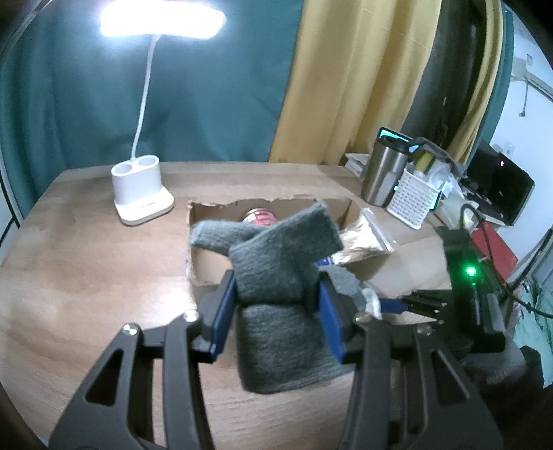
Of the spot at pixel 364,255 and the spot at pixel 367,69, which has the smaller depth?

the spot at pixel 364,255

Give me the range from the camera to the spot at pixel 252,149. No need to be exact.

0.52 meters

Which is more close to camera, the spot at pixel 302,177 or the spot at pixel 299,317?

the spot at pixel 299,317

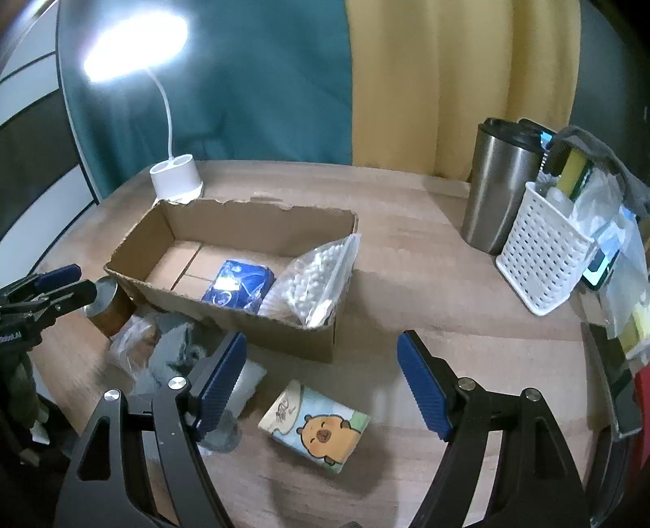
Of the spot at pixel 176,172 and the spot at pixel 497,215, which has the smaller depth?

the spot at pixel 497,215

Give me the range from the camera to the spot at pixel 342,475. No need to be exact.

0.13 meters

Which is more close to camera, the spot at pixel 339,244 or the spot at pixel 461,113?

the spot at pixel 339,244

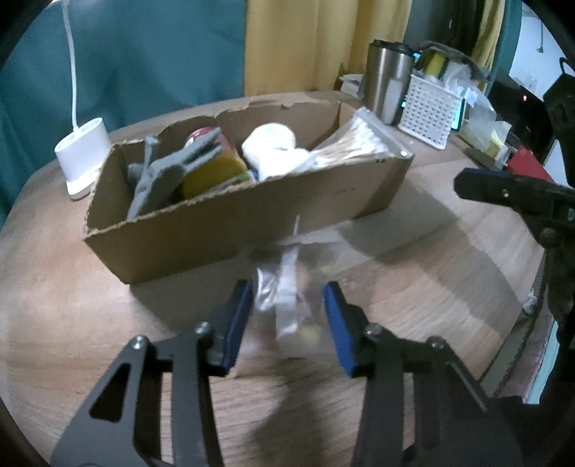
Of the spot at pixel 409,109 and the spot at pixel 401,213, which has the smaller depth?

the spot at pixel 401,213

Give me the range from the camera to the spot at pixel 396,201. No need to be exact.

0.22 meters

Which is more close to camera, the spot at pixel 324,267 or the spot at pixel 442,80?

the spot at pixel 324,267

